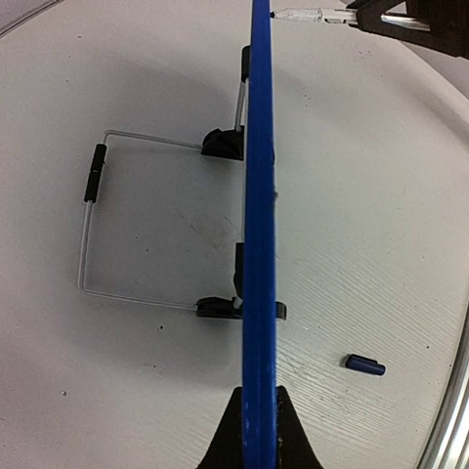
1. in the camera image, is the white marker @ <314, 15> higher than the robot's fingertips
Yes.
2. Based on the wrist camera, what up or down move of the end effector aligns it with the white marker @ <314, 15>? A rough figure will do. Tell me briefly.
A correction of 13 centimeters up.
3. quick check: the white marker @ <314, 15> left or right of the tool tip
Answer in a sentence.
Pretty sure it's right.
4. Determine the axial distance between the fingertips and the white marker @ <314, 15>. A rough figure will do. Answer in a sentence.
I'd say 15 centimeters.
